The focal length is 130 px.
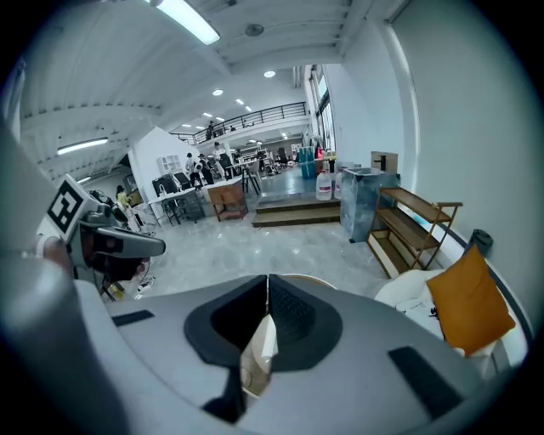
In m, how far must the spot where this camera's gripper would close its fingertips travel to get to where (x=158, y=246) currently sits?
0.169

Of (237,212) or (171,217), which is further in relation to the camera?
(171,217)

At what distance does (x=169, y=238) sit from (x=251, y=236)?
1.967 m

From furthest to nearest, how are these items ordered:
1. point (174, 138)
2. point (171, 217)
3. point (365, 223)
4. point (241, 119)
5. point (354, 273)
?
point (241, 119), point (174, 138), point (171, 217), point (365, 223), point (354, 273)

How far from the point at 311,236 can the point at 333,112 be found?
10.096ft

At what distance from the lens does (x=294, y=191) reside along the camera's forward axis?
263.3 cm

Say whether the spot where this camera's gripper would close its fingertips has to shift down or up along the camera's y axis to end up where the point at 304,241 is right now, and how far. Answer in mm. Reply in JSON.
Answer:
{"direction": "down", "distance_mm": 306}

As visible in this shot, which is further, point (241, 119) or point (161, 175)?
point (241, 119)

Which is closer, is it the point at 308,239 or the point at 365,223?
the point at 365,223

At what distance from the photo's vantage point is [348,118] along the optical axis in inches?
74.62

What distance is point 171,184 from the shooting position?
330.4 centimetres

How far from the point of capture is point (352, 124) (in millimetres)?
1802

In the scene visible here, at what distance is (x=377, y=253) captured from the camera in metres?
1.058

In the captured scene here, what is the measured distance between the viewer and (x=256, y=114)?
5525 mm

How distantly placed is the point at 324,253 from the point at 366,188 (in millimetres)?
830

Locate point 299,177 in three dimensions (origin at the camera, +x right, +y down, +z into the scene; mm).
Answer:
(895, -1166, 3912)

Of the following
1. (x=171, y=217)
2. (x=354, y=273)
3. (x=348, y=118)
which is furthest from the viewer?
(x=171, y=217)

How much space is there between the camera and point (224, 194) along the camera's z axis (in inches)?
91.44

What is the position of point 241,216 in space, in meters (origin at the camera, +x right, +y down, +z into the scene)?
(-0.607, 0.045, 2.606)

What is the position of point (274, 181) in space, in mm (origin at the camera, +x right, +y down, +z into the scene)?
(90, -1031, 3967)

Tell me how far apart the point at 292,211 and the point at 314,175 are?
194.3cm

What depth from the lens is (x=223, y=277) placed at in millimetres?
1290

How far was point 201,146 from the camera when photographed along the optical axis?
19.809ft

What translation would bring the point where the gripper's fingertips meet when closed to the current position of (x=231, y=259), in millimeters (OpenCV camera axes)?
(-497, 527, 1436)

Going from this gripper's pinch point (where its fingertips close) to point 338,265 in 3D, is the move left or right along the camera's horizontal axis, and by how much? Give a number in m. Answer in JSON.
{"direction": "right", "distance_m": 0.692}

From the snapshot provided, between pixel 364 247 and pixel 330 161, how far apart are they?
1.734 metres

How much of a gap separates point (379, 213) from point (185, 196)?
3.392 metres
